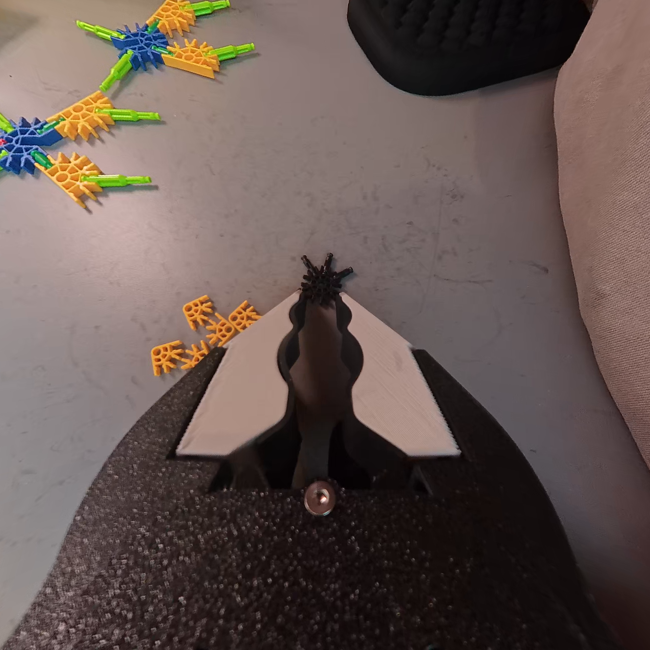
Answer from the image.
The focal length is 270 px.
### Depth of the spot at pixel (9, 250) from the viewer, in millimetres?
151 millimetres

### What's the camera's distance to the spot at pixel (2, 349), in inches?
5.4 inches

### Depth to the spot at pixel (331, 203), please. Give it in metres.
0.174 metres

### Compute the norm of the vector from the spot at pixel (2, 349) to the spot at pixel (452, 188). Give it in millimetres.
272 millimetres

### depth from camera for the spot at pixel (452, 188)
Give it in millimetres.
183 millimetres

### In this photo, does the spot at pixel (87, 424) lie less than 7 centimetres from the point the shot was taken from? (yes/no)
no

